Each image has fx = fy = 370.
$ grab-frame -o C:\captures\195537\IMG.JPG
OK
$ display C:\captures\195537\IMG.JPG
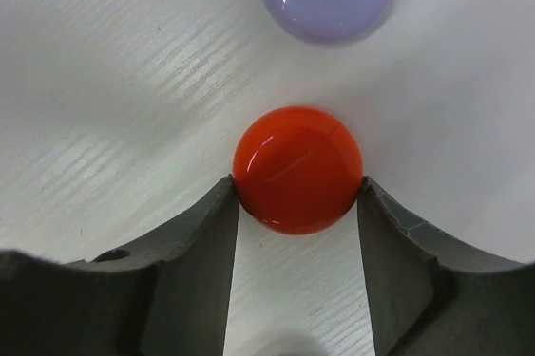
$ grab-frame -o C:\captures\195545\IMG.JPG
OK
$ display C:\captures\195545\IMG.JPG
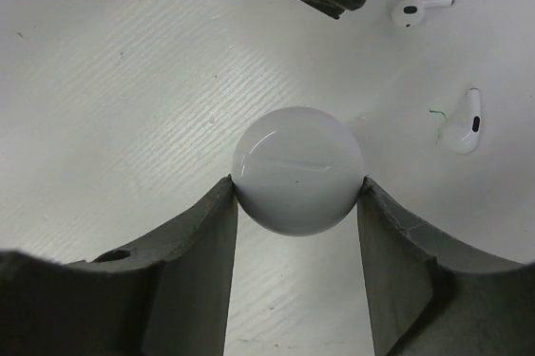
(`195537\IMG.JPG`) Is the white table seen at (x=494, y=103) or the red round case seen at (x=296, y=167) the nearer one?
the red round case
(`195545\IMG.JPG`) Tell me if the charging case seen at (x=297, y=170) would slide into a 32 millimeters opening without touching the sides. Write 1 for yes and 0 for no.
0
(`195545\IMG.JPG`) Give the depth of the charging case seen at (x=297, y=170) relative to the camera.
around 130 millimeters
